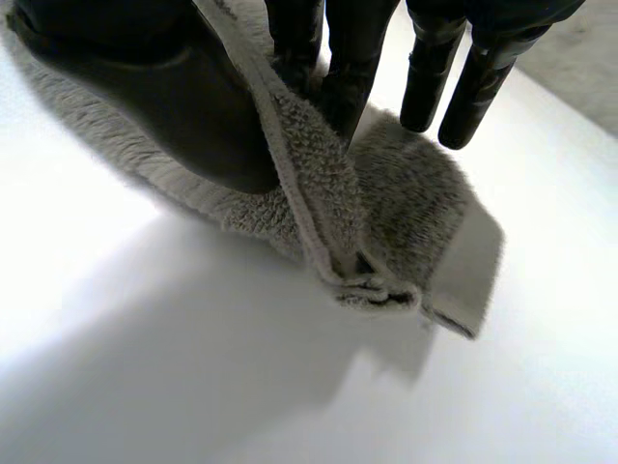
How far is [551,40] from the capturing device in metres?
0.547

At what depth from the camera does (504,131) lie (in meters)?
0.419

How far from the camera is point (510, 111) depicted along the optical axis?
1.509ft

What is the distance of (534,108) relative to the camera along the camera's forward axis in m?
0.495

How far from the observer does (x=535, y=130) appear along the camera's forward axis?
45.1cm

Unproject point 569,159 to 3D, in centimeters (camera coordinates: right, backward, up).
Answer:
(30.4, -43.4, 7.9)

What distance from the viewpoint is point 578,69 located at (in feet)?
1.774

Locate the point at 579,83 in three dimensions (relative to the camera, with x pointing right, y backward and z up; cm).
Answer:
(39.8, -54.6, 21.0)

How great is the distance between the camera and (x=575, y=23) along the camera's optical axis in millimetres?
525

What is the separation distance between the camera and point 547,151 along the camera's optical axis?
430 mm

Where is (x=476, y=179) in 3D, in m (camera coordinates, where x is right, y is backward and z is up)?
(0.155, -0.345, 0.045)

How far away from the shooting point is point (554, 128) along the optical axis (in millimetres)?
479
